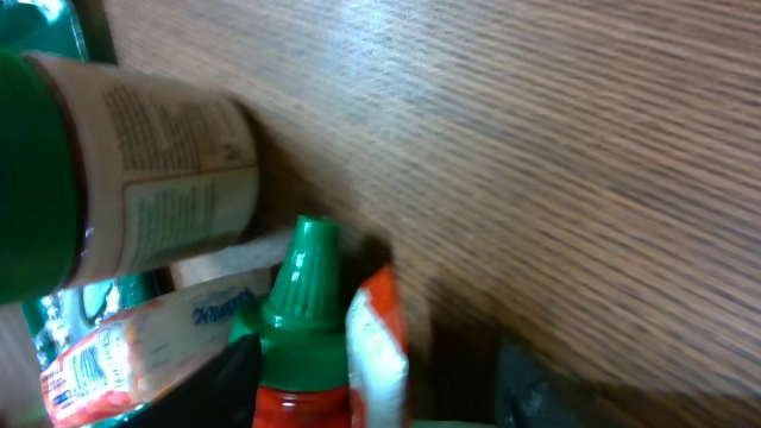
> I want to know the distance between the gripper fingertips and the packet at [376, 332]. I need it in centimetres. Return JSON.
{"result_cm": 1.5}
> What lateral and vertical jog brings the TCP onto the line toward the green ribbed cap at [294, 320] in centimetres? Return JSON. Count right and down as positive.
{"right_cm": -2.1, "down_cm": -0.6}
